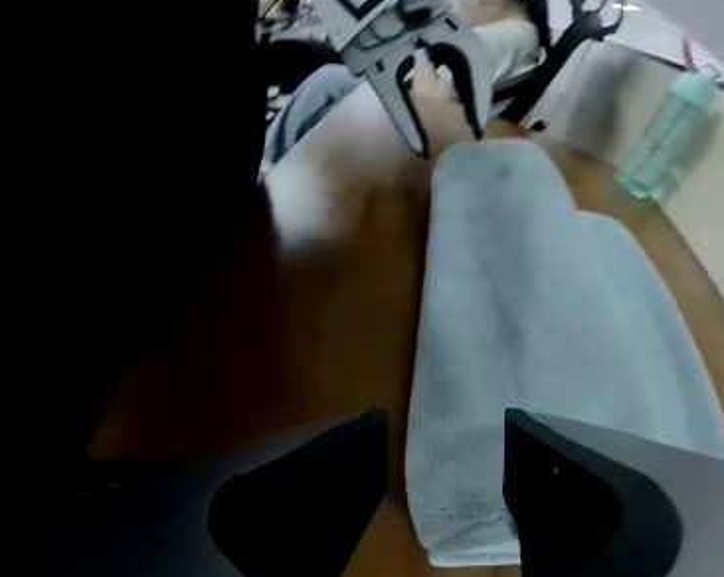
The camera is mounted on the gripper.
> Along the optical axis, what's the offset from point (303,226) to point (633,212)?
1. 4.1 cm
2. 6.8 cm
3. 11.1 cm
3
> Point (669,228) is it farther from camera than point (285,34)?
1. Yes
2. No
2
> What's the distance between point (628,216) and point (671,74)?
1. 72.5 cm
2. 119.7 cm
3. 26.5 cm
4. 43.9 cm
4
